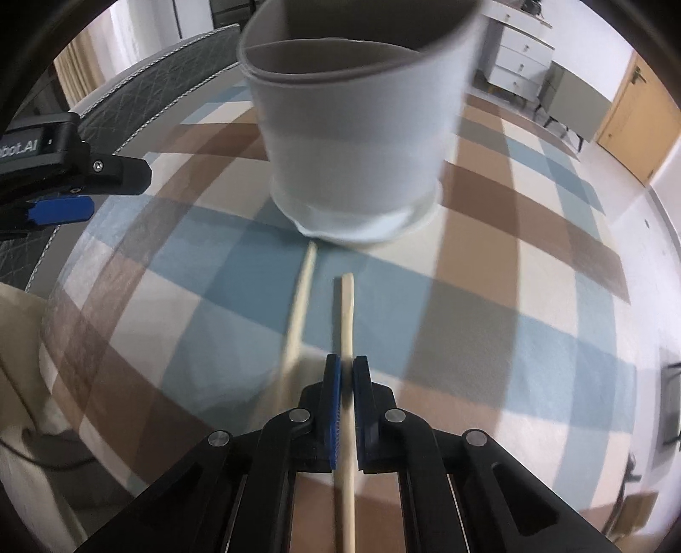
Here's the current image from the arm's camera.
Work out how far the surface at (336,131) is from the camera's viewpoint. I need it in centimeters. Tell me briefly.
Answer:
8.4 cm or so.
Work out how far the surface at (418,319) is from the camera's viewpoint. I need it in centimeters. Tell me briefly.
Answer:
14.0 cm or so.
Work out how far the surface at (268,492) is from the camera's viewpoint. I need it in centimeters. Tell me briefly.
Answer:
4.7 cm or so.
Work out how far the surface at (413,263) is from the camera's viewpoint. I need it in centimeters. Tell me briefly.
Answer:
15.5 cm or so.
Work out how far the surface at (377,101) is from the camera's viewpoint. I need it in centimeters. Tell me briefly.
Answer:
7.1 cm or so.
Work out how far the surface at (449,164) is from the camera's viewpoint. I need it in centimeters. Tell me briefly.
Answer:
20.1 cm or so.
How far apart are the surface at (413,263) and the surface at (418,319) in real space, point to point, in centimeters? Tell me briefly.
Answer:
The distance is about 3.6 cm.
